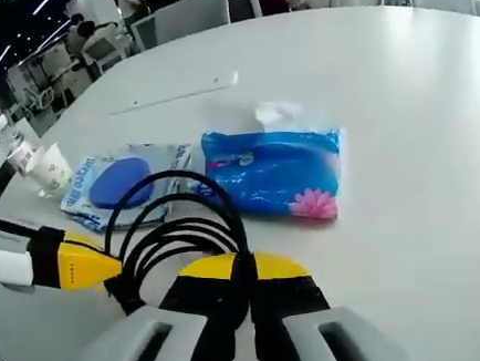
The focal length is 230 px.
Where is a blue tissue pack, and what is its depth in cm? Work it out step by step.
Pixel: (274, 172)
Opposite edges: (270, 132), (270, 216)
Span in the image = 216 - 132 = 84 px
Physical span: about 7.2 cm
Depth = focal length * physical span / span in the image = 230 * 7.2 / 84 = 19.7 cm
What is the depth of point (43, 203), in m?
0.326
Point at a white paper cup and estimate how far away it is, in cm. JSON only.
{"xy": [51, 169], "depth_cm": 27.7}
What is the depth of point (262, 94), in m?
0.369
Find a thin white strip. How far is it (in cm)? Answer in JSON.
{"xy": [176, 96], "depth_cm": 46.1}
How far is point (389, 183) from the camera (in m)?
0.189
